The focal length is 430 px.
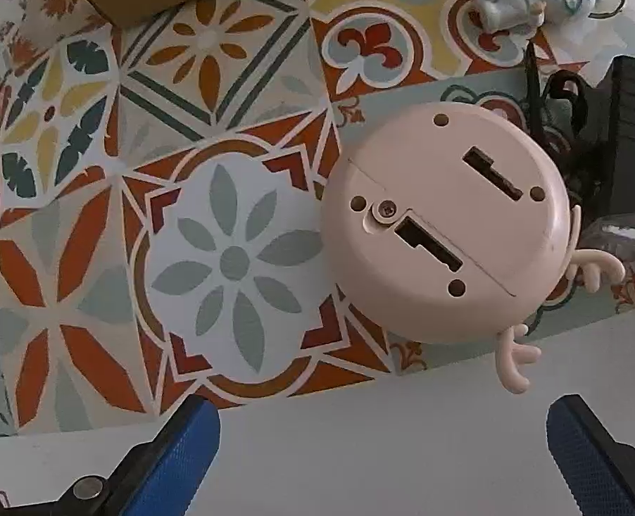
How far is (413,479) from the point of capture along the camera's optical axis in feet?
0.411

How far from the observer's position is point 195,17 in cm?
16.6

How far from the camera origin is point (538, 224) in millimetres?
96

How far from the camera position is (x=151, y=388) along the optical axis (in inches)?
5.72

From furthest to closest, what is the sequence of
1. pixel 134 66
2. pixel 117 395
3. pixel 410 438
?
pixel 134 66 > pixel 117 395 > pixel 410 438

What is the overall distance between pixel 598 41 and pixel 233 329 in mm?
181

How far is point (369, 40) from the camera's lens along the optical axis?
0.488ft

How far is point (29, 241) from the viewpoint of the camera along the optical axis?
16.6 centimetres

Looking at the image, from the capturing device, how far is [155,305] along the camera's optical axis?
0.489ft

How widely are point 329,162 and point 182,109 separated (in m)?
0.065

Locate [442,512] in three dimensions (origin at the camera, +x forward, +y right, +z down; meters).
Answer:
(0.122, 0.039, 0.085)

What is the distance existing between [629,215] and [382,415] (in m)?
0.098

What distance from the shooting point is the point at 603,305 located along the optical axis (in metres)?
0.121

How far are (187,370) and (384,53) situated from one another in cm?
13.4

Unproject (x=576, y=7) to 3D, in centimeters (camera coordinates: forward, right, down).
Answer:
(11.9, 9.1, -9.5)

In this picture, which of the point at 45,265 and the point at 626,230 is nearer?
the point at 626,230

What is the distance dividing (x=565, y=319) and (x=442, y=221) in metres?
0.062

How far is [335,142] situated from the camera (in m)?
0.145

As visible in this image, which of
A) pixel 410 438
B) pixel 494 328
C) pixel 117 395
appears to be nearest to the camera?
pixel 494 328

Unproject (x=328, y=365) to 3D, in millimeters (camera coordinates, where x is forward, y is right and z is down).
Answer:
(135, 3, 34)

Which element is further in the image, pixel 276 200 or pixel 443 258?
pixel 276 200

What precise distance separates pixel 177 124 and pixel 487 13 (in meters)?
0.123

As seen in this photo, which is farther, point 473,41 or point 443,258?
point 473,41
